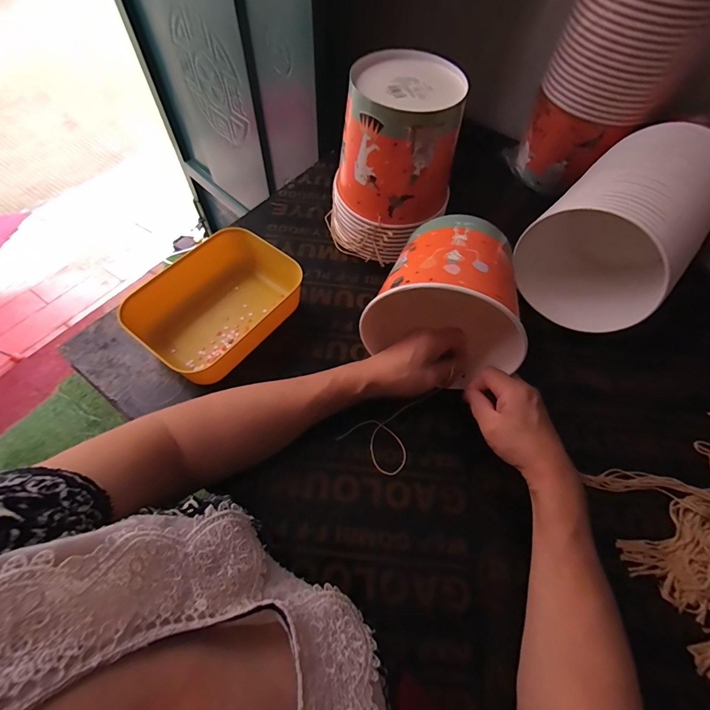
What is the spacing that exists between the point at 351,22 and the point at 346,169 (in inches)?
11.57

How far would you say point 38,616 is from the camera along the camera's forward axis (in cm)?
16.2

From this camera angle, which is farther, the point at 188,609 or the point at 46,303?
the point at 46,303

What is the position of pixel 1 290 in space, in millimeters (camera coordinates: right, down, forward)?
(-1807, -328, 1824)

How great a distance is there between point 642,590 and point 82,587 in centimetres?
45.3

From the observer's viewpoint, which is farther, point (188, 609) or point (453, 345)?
point (453, 345)

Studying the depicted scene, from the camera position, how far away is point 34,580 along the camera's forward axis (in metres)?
0.17

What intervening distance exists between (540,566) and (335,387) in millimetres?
240

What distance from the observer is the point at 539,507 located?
31.9 cm

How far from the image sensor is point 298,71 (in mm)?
625

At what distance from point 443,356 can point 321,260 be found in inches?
9.51

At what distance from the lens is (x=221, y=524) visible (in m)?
0.27

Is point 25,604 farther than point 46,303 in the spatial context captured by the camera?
No

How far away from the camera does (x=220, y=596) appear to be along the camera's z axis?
22.9 cm

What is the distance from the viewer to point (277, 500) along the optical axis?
1.194 ft

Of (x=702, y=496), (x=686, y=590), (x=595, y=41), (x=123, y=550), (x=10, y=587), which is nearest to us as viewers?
(x=10, y=587)

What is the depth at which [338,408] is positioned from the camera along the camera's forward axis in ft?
1.22

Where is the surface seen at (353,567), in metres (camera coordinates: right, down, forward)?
(-0.002, 0.204, 0.342)

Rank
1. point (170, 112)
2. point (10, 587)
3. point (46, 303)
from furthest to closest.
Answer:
point (46, 303) → point (170, 112) → point (10, 587)

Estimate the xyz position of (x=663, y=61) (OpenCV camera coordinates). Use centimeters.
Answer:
(37.4, -35.6, 43.3)

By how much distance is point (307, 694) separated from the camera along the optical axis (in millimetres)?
204

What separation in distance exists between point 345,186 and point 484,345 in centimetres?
27.3

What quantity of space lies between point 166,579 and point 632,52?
70.9 centimetres
